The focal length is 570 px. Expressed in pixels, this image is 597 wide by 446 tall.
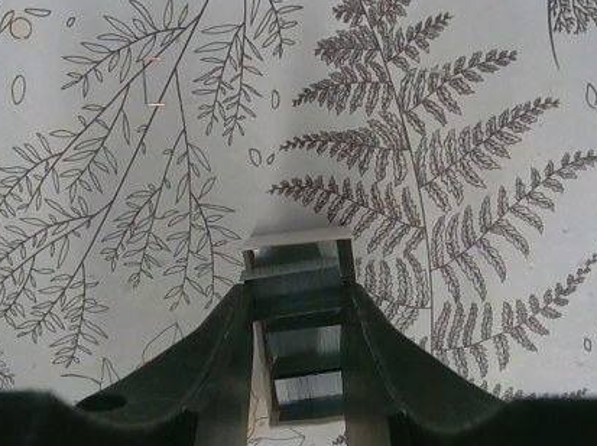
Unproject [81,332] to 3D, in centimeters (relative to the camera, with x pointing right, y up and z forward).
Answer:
(-6.5, -3.3, 17.1)

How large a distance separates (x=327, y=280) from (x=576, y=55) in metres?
0.092

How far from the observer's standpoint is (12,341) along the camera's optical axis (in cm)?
17.1

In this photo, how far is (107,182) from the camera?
0.532 feet

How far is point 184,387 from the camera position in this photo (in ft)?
0.264

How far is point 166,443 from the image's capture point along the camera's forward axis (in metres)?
0.052

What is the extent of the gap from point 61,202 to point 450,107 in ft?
0.373

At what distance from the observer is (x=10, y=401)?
0.034m

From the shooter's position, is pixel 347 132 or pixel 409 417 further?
pixel 347 132

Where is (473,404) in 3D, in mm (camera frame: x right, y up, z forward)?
(22, -23, 72)

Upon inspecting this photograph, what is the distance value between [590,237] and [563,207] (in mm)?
12

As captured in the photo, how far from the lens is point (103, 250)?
0.166 m

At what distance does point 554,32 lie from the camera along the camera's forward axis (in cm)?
15.3

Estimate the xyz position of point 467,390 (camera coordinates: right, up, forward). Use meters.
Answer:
(0.024, -0.024, 0.079)

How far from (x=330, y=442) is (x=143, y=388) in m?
0.111

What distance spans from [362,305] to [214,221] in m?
0.059

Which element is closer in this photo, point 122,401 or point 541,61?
point 122,401

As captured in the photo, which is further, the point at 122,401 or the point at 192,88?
the point at 192,88

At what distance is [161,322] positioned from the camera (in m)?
0.170

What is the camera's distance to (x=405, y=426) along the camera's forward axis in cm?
5.8

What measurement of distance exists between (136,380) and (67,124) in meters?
0.100
